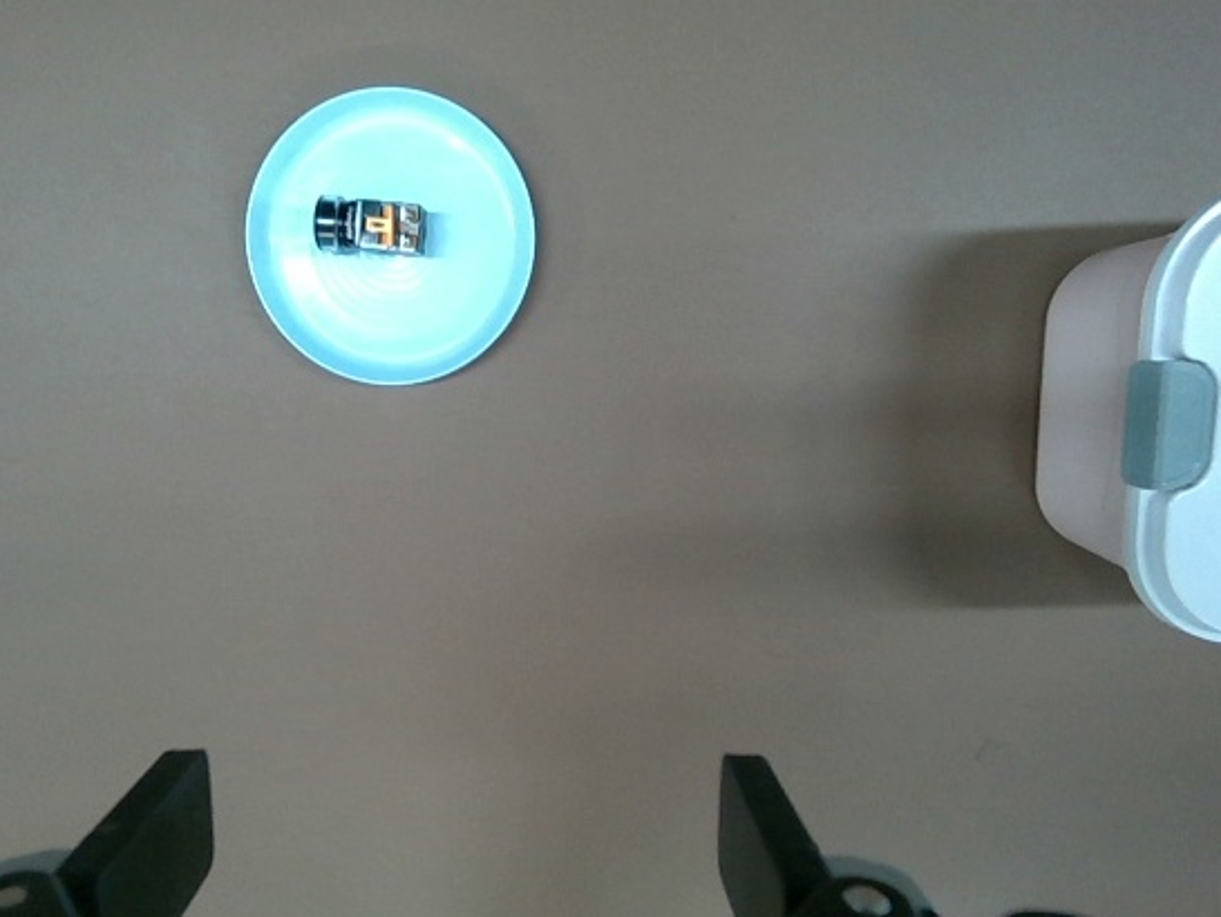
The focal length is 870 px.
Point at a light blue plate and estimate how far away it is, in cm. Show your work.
Position in the image: (381, 318)
Endpoints: (390, 88), (390, 383)
Apparent span = 383 - 88 = 295 px
Physical span ≈ 18.5 cm
Distance = focal length * physical span / apparent span = 870 * 18.5 / 295 = 54.6 cm
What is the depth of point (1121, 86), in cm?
54.9
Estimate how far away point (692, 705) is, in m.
0.620
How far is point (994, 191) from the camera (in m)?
0.560
